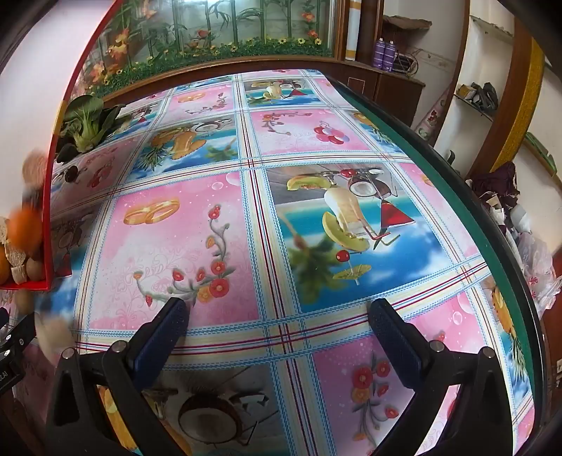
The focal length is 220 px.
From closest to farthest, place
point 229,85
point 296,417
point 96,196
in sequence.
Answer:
point 296,417, point 96,196, point 229,85

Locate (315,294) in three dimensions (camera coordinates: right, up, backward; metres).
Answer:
(0.021, -0.033, -0.118)

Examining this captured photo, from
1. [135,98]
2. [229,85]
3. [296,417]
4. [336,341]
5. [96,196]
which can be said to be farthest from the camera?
[135,98]

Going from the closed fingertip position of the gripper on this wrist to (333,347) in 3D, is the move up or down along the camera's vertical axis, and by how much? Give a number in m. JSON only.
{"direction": "down", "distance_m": 0.021}

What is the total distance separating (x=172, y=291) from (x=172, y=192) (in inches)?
3.59

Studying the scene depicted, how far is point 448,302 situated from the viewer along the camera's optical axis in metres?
0.109

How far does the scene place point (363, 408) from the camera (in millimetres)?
77

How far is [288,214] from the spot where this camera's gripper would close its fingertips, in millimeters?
59

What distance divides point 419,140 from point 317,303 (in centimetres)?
26.0

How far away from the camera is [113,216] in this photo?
0.152 m

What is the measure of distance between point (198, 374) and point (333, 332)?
0.244ft

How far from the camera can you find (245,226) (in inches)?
5.78

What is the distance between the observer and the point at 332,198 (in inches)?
6.46

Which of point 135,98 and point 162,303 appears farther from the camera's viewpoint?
point 135,98

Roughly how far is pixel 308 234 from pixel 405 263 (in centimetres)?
7.1

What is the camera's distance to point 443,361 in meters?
0.051

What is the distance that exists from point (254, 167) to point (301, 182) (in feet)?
0.151

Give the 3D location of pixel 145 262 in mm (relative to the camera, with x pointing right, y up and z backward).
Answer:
(-91, -18, -127)

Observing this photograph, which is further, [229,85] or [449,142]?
[449,142]

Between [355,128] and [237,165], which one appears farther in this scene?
[355,128]

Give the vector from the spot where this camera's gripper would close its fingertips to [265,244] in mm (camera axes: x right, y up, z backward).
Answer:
(-10, 32, -8)

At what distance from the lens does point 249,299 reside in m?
0.116

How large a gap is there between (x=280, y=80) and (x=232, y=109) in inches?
6.10

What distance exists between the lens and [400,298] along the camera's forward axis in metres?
0.114

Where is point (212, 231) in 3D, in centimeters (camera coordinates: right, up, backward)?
(-4.5, 0.4, -14.4)

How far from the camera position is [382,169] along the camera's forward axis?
0.192m

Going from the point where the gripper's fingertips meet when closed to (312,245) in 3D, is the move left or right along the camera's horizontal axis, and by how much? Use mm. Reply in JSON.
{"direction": "right", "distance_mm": 21}
